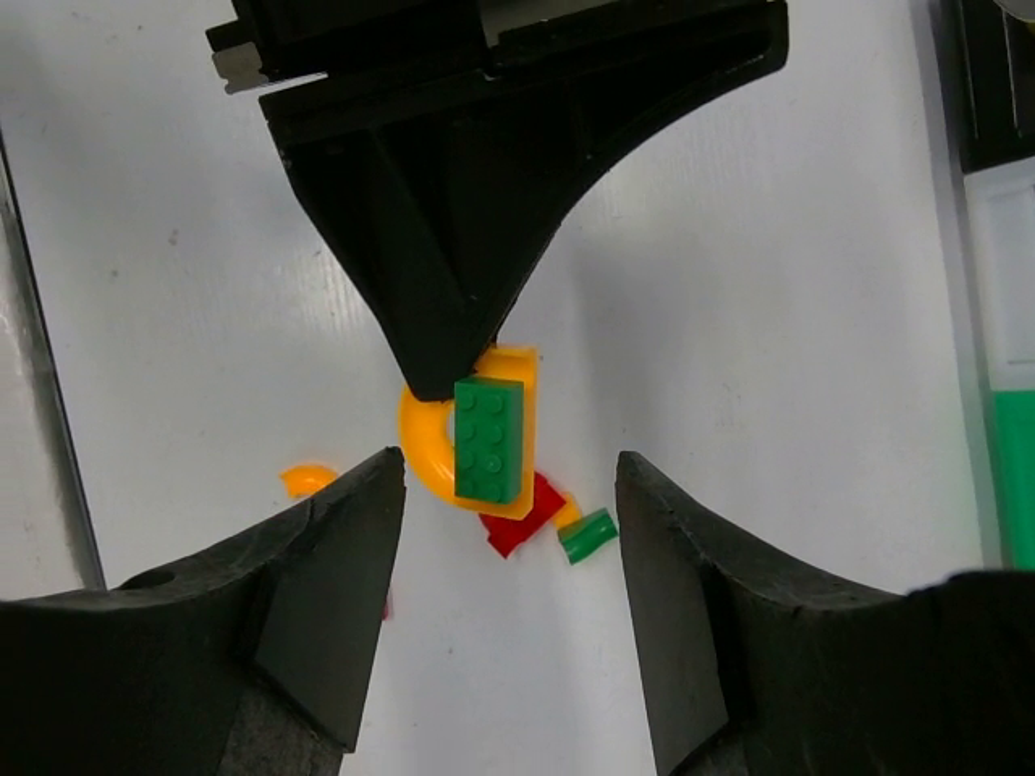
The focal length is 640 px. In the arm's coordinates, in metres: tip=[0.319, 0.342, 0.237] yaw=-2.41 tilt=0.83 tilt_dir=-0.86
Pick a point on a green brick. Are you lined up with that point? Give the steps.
Green brick: at (492, 437)
Spot straight below the gripper: (509, 452)
Error right in the image ~ -0.004 m
Error up in the image ~ 0.005 m
Image right, in the arm's axes = (cos(yaw), sin(yaw)) = (cos(-2.41), sin(-2.41)) = (-0.744, -0.668)
Image up, in the arm's axes = (-sin(yaw), cos(yaw)) = (0.668, -0.744)
Move = error right * image right + error up * image up = -0.004 * (-0.744, -0.668) + 0.005 * (0.668, -0.744) = (0.006, -0.001) m
Target = tip + move = (0.319, 0.342) + (0.006, -0.001) = (0.325, 0.341) m
Distance to move = sqrt(0.006**2 + (-0.001)**2) = 0.006 m
Lined up (within 0.02 m)? 0.006 < 0.02, so yes
